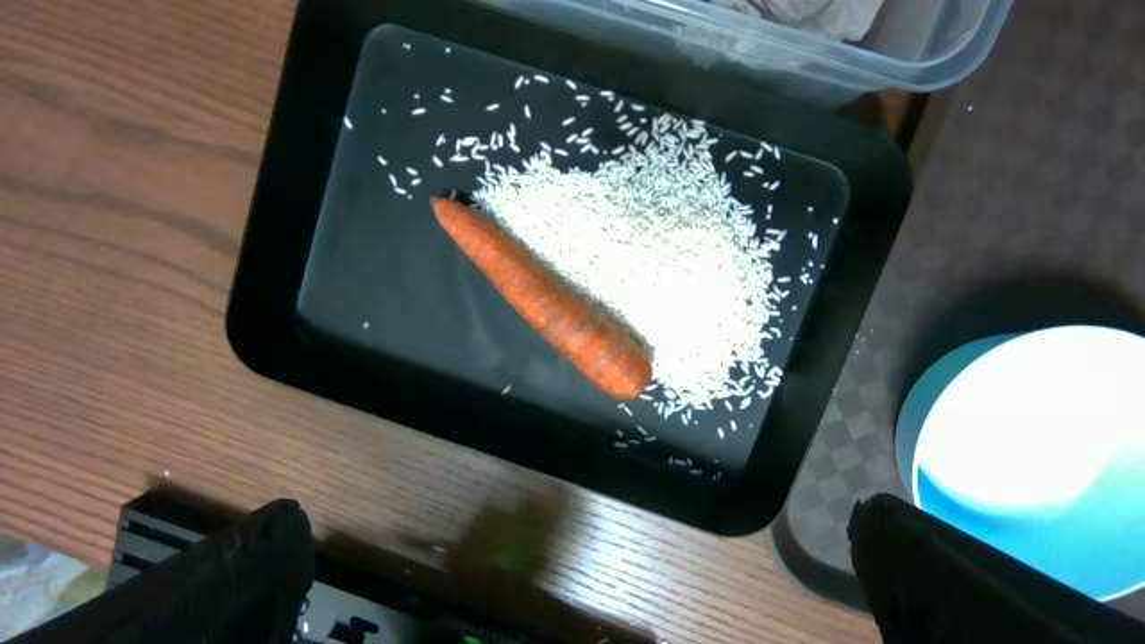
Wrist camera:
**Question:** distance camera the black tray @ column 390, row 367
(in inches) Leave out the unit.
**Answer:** 12.0

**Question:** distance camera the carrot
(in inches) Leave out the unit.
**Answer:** 10.5

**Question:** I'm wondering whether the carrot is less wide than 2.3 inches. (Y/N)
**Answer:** Y

